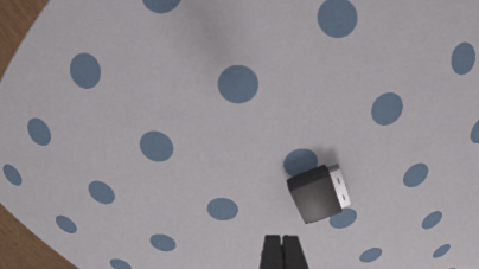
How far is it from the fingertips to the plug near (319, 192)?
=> 0.05 metres
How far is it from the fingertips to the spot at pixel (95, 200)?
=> 0.13 metres
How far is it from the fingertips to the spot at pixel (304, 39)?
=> 0.09 metres
